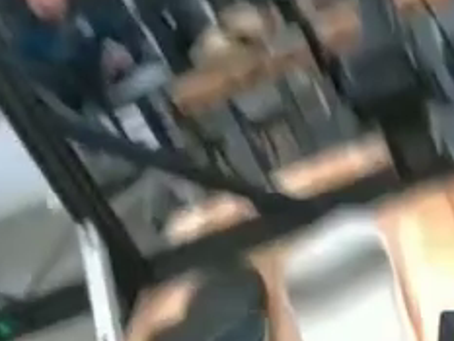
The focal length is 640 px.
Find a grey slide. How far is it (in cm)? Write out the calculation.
Position in the image: (343, 291)
Endpoints: (300, 335), (401, 299)
Span in pixels = sqrt((401 - 300)^2 + (335 - 299)^2) = 107 px
True span: about 8.8 cm
Distance = focal length * true span / span in pixels = 640 * 8.8 / 107 = 52.6 cm
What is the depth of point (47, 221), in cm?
426.3
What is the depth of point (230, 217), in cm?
80.7
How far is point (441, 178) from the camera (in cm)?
69.6
